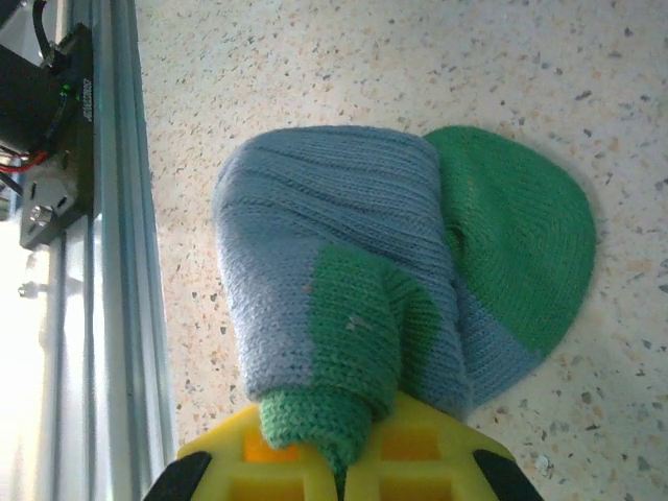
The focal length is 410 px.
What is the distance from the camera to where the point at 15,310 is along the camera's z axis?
0.898 feet

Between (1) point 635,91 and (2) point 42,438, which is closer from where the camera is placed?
(1) point 635,91

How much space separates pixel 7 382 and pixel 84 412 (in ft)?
0.304

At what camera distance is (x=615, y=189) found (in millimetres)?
110

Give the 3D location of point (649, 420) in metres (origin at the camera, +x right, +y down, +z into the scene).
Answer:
(0.072, 0.038, 0.093)

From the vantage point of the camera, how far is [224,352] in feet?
0.546

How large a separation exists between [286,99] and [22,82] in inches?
8.06

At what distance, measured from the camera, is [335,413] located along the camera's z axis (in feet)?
0.200

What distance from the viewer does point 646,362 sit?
97 mm

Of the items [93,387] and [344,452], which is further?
[93,387]

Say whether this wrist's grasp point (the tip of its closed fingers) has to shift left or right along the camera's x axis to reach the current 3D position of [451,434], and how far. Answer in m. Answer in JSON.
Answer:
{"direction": "right", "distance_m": 0.018}

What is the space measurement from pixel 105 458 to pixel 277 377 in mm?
174

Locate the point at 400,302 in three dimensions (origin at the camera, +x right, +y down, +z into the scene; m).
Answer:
(0.013, 0.010, 0.083)

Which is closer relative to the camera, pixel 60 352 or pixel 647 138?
pixel 647 138

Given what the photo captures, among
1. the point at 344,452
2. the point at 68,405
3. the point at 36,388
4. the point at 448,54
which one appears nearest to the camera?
the point at 344,452

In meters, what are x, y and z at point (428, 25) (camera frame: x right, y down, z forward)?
(0.037, -0.090, 0.160)

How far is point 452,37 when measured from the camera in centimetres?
15.3

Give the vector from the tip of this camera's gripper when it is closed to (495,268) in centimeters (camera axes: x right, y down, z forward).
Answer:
(4.0, -3.1, 1.3)

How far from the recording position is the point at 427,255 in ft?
0.319

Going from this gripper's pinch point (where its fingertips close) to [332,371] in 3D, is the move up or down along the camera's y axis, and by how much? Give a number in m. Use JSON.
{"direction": "up", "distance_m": 0.017}

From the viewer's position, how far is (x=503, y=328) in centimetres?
10.4

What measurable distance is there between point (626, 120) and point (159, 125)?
23.3cm

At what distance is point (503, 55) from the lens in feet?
0.456

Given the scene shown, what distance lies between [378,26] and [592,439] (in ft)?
0.550

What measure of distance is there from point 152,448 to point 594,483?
0.186m

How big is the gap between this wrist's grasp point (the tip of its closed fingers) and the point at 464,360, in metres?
0.034

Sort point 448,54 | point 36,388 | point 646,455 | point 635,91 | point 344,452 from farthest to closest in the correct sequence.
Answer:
1. point 36,388
2. point 448,54
3. point 635,91
4. point 646,455
5. point 344,452
